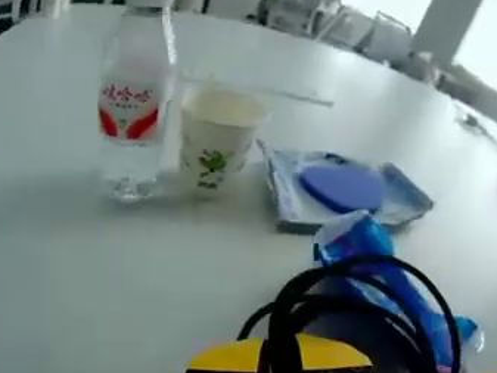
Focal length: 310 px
Prompt: Looking from the bottom of the picture upward, is the blue disc seen later than the bottle at (139,71)?
Response: no

Prompt: Cutting a taut straight cable from the camera to each object, which object, the bottle at (139,71) or the blue disc, gets the longer cable?
Response: the blue disc

Prompt: If the bottle at (139,71) is dragged toward the blue disc, which side of the bottle at (139,71) trails, left or right?
Response: left

Prompt: Scanning the image column by column from left to right, which do you reach first, the paper cup or the blue plastic packet at (359,241)?
Response: the paper cup

Prompt: To crop away whatever lies beyond the paper cup, on the side opposite the blue plastic packet at (359,241), which edge of the image would you trim, right or left?
Response: left

Prompt: If a cloth is pulled across the picture starting from the right edge, which gets covered first: the bottle at (139,71) or the blue disc?
Response: the blue disc

